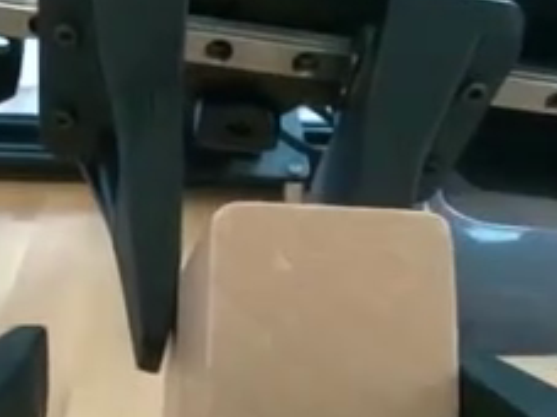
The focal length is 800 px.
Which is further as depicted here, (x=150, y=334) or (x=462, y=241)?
(x=462, y=241)

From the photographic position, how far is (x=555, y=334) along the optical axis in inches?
16.66

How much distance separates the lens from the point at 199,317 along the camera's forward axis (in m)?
0.102

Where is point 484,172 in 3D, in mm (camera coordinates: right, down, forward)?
(53, -9, 218)

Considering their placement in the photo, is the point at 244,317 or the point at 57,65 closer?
the point at 244,317

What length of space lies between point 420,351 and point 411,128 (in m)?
0.084

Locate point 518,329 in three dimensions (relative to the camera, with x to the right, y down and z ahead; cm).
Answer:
(11.9, 6.2, 42.3)

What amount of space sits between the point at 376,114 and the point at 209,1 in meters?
0.048

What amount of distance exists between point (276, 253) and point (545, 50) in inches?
5.19

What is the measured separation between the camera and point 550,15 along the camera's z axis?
0.198 metres

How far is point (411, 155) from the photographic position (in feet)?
0.561

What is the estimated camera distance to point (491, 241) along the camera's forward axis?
39.3 cm

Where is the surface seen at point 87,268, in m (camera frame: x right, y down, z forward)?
(-0.114, 0.036, 0.460)

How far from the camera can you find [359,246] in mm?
99

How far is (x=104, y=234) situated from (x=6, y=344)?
1.329 feet

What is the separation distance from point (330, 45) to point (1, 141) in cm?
42.6

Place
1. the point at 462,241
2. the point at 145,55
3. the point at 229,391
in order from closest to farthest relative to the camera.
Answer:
the point at 229,391 → the point at 145,55 → the point at 462,241

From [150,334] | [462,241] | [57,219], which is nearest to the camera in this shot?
[150,334]

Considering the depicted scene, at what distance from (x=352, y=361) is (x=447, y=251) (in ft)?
0.059

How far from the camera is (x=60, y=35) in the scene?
0.168 metres

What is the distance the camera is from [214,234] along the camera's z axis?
98 mm

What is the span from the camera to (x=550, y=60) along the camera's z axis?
206mm

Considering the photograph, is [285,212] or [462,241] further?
[462,241]
